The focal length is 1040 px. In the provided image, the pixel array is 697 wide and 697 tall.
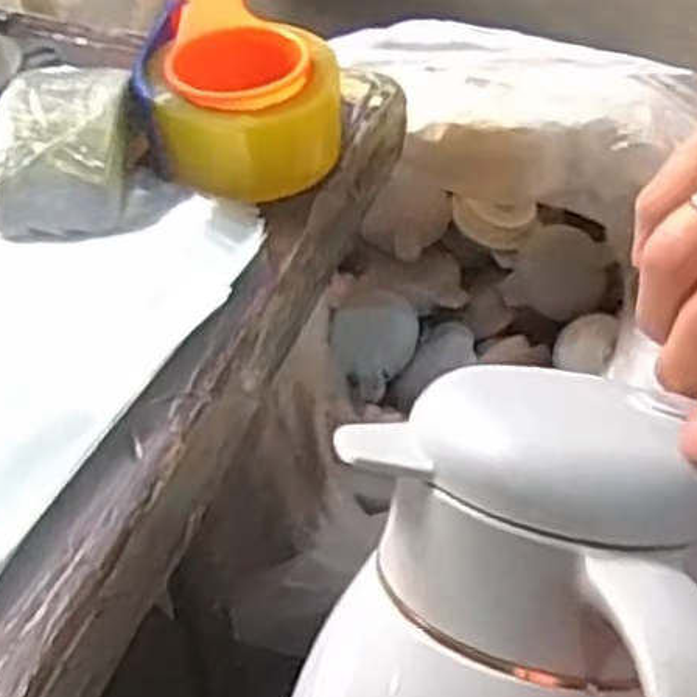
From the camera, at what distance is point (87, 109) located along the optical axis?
545 mm

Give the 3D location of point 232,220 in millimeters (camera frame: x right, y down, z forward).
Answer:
(-61, -68, 547)

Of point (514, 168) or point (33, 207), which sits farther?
point (514, 168)

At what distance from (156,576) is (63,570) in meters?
0.05

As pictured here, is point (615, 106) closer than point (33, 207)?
No

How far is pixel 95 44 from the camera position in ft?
2.31

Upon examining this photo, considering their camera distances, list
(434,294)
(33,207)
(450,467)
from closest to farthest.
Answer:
(450,467) → (33,207) → (434,294)

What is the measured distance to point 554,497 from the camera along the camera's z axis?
0.25 metres

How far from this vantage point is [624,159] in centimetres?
74.1

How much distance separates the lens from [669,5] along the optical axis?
7.007ft

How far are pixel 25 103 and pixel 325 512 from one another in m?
0.33

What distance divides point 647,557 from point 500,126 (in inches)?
21.90

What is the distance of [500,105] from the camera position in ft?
2.51

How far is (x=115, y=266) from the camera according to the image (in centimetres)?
52.5

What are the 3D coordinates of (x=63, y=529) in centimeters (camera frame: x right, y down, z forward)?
(-11.6, 7.3, 42.4)

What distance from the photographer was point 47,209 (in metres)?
0.54

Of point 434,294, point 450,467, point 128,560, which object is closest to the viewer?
point 450,467

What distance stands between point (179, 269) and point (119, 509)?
0.14m

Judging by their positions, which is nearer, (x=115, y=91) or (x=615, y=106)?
(x=115, y=91)

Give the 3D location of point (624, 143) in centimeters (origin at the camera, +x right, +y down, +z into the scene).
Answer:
(19.7, -14.6, 73.5)

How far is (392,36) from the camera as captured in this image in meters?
0.80

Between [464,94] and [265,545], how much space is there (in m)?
0.36

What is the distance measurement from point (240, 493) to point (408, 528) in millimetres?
418
